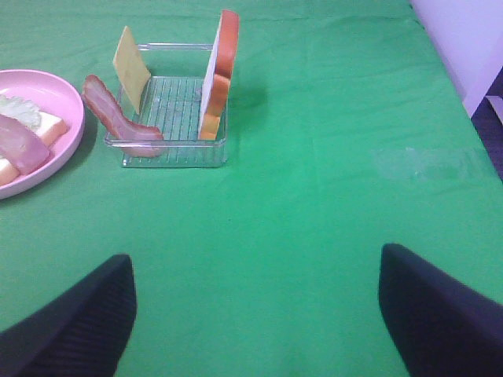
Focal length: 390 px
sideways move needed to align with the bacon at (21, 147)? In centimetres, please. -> Left by 24.9 cm.
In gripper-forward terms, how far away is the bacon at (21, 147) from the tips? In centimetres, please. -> 32.6 cm.
